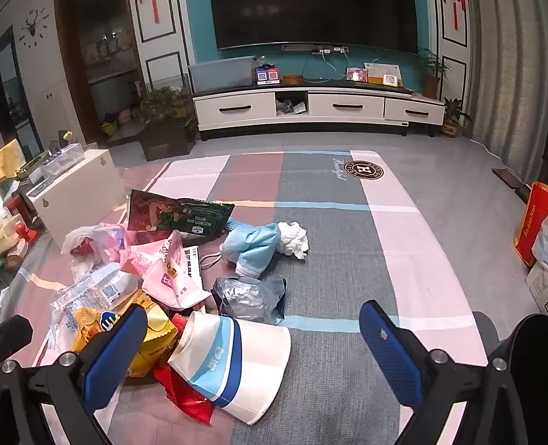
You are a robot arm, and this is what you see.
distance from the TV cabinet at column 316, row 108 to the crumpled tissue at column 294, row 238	169.8 centimeters
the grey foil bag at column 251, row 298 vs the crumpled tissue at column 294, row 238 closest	The grey foil bag
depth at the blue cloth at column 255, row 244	26.8 centimeters
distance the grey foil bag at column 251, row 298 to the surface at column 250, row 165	35.9 centimeters
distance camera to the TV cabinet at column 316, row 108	173.1 centimeters
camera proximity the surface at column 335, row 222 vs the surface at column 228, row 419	The surface at column 228, row 419
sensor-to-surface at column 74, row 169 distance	34.2 centimeters
